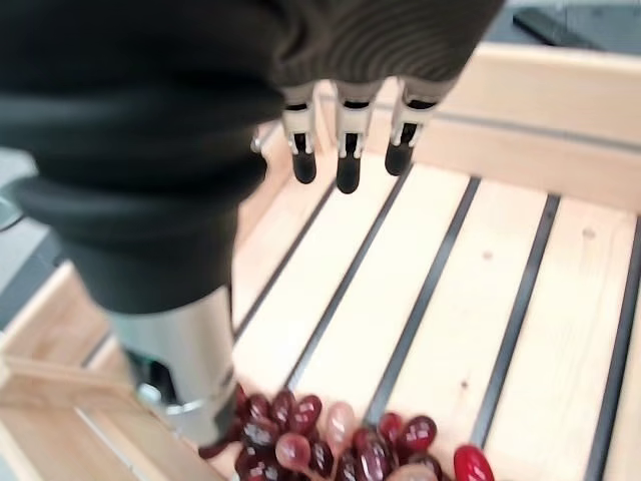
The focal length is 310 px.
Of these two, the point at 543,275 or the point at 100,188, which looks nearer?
the point at 100,188

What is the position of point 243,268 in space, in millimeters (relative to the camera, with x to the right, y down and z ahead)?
(-72, 14, 367)

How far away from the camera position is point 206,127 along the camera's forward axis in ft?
0.157

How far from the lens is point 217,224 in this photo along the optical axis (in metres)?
0.060

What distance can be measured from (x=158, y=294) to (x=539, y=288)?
1.058 feet

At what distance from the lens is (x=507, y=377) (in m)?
0.255

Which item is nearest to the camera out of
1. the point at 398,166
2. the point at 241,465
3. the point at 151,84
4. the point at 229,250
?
the point at 151,84

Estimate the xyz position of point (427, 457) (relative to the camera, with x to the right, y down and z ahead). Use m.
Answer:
(0.082, 0.136, 0.215)

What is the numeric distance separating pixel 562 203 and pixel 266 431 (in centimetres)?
33.4

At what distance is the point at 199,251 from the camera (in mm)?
60

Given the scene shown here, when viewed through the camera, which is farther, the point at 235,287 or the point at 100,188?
the point at 235,287

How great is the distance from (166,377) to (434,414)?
9.71 inches

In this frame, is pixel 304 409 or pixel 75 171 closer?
pixel 75 171

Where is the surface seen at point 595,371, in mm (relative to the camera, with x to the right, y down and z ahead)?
(220, 88, 240)

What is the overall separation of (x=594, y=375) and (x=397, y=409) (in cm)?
15.0

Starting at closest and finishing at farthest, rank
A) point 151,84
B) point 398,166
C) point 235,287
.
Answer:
1. point 151,84
2. point 398,166
3. point 235,287

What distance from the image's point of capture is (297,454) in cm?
22.6

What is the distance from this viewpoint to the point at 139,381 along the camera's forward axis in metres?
0.071

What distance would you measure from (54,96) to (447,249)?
326 millimetres

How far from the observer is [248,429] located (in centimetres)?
25.2

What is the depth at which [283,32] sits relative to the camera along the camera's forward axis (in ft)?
0.165

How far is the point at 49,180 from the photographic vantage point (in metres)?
0.050

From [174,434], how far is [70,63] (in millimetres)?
321
